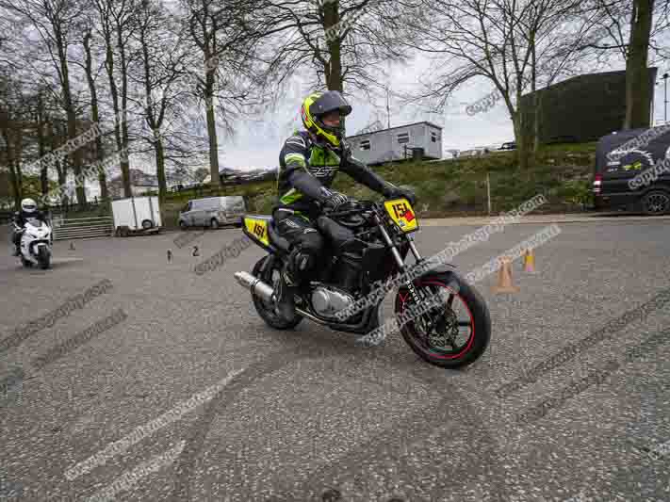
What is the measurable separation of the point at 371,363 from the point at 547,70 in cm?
1856

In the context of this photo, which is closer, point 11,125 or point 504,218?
point 504,218

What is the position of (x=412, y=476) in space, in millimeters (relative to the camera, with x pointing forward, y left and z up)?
(1867, -337, -982)

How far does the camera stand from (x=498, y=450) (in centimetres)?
200

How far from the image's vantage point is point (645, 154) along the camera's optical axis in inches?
471

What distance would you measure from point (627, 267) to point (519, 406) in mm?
4471

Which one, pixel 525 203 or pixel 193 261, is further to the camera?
pixel 525 203

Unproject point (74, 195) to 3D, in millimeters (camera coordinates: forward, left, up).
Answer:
(32192, 19409, 4145)

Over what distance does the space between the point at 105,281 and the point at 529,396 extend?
7.32 metres

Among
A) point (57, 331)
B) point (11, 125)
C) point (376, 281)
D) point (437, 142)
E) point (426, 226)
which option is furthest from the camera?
point (437, 142)

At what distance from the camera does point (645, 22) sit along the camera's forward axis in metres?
14.6

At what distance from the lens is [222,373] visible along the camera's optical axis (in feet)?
10.3

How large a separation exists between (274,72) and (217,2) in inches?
135

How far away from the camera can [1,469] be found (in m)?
2.14

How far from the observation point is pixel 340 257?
129 inches

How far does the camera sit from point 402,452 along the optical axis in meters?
2.04

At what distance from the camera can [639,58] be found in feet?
49.5

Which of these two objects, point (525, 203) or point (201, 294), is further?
point (525, 203)

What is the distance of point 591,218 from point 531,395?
40.6ft

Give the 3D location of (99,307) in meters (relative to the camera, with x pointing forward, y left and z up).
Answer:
(5.56, 3.04, -0.73)

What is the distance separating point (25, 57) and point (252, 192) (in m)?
13.9

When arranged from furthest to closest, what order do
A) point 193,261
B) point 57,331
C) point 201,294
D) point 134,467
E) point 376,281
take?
1. point 193,261
2. point 201,294
3. point 57,331
4. point 376,281
5. point 134,467

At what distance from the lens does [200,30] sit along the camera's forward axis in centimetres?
1633
